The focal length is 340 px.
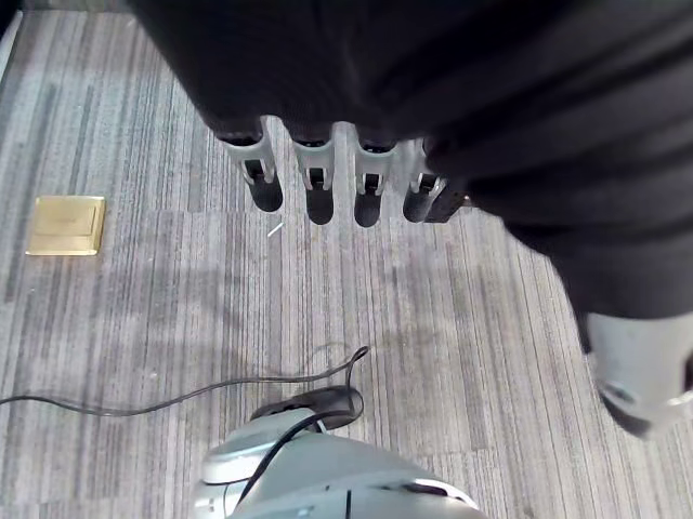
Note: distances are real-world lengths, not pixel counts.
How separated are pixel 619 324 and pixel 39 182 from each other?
87.3 centimetres

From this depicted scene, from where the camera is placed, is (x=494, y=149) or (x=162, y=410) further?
(x=162, y=410)

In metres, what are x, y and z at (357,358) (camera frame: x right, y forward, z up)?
(0.009, 0.638, -0.148)

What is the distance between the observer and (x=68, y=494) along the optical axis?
1.755 ft

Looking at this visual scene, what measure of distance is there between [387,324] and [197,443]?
389 mm

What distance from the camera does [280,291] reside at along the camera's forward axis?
64.9cm

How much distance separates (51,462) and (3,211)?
0.452 meters

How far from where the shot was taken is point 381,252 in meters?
0.700

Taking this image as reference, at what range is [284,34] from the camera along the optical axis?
0.206 feet

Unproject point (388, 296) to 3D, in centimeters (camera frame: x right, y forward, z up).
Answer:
(7.1, 67.7, -3.4)

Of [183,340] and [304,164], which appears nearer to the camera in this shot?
[304,164]

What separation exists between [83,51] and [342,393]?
891 millimetres

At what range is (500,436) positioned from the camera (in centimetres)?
64.6

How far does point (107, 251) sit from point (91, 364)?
0.202m

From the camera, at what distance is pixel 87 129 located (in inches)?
26.31

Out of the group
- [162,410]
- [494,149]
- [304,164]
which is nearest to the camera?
[494,149]

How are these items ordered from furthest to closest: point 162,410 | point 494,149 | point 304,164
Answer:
point 162,410
point 304,164
point 494,149

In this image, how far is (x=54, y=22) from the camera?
2.363 feet

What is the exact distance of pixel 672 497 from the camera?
2.189 ft

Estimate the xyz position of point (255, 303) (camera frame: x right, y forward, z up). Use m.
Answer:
(-0.184, 0.637, -0.044)

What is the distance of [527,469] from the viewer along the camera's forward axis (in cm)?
63.8

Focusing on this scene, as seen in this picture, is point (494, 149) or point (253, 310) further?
point (253, 310)

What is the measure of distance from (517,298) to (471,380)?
20.3 centimetres
